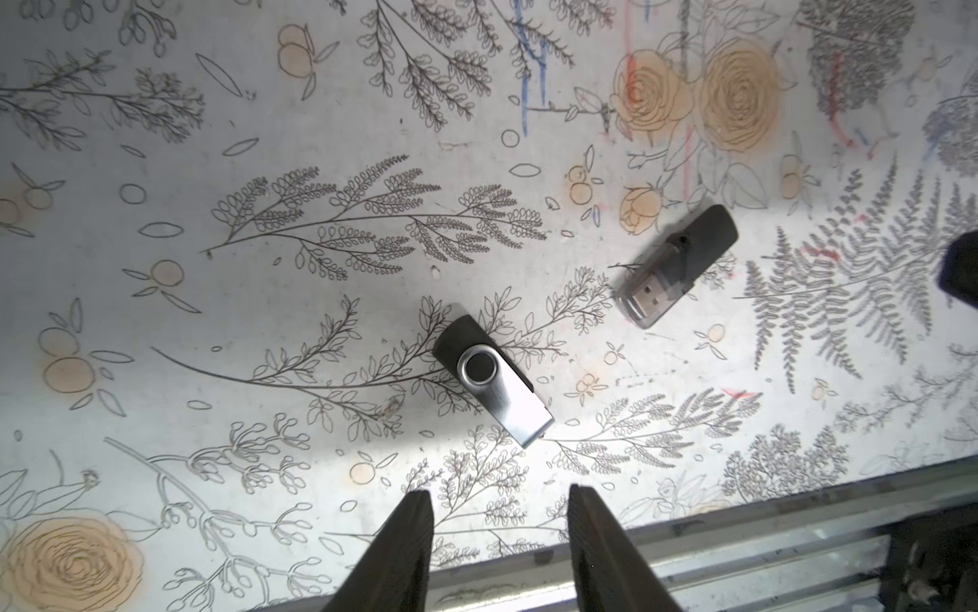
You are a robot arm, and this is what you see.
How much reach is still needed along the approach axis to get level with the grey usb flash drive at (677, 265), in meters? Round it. About 0.06 m
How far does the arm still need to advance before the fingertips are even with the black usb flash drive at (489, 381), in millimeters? About 40 mm
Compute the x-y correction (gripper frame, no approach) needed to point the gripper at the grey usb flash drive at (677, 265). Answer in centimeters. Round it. Right by 7 cm and up by 4 cm
